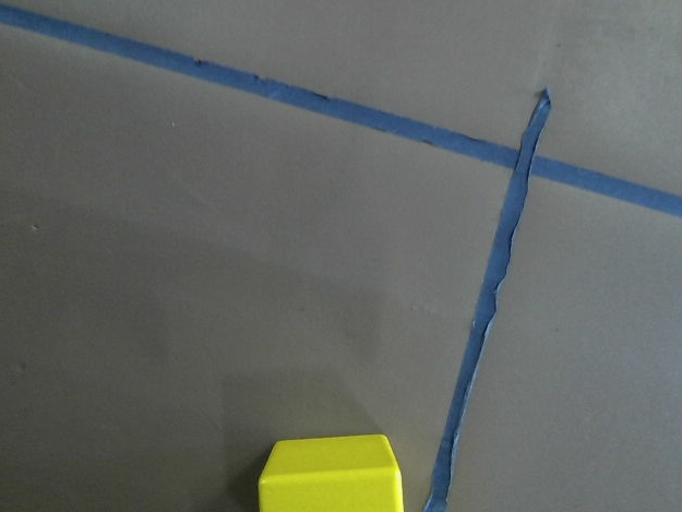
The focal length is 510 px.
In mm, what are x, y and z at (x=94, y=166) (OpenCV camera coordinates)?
(-119, -43, 245)

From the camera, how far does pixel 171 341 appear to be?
0.772 ft

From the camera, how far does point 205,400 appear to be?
0.232 meters

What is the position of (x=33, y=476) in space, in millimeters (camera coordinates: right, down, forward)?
(-140, 100, 228)

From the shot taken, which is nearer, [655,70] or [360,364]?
[360,364]

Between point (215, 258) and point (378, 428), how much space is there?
10.9 centimetres

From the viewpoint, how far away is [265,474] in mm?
184

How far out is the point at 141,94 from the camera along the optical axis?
0.249 meters

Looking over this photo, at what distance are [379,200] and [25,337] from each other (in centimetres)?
17.8

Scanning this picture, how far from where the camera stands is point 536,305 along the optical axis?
239mm

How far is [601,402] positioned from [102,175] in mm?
260

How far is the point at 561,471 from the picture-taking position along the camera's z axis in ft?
0.759

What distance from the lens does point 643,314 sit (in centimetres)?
24.1

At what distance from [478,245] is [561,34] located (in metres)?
0.116

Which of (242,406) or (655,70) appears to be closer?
(242,406)

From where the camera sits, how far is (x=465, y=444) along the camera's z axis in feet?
0.760

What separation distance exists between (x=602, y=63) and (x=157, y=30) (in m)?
0.222

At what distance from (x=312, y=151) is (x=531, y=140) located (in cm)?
10.6

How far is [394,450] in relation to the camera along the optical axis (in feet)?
0.757

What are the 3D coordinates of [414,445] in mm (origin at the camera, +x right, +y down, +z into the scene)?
(33, 87, 231)
